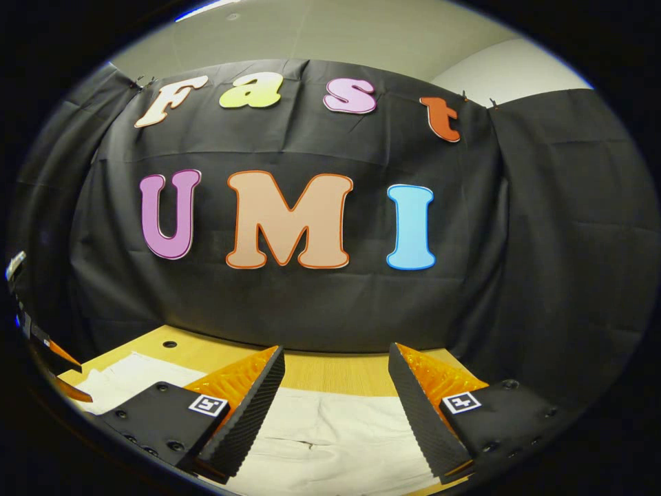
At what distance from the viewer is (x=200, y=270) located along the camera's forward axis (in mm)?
605

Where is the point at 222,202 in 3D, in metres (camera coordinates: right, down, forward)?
(-0.317, -0.152, 0.587)

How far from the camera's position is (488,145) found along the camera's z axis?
0.720 metres

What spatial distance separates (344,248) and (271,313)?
322 millimetres

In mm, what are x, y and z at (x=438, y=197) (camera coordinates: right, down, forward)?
(372, -202, 688)

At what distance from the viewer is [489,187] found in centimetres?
69.7

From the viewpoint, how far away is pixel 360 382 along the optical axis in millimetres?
504

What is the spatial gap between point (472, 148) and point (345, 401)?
1126 mm

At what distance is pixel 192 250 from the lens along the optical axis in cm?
59.3

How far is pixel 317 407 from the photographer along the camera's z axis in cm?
38.1

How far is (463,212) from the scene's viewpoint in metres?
0.697

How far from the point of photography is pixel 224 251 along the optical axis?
607 mm

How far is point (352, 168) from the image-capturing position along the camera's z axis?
0.645 m

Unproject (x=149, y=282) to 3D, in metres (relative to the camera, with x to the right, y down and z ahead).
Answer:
(-0.666, 0.138, 0.598)

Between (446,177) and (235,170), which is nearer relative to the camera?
(235,170)

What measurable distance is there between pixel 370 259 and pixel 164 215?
2.228 ft

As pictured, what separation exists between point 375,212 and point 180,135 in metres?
0.738

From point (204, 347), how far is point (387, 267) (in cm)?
68.7

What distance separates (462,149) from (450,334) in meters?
0.843

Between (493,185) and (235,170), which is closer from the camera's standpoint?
(235,170)
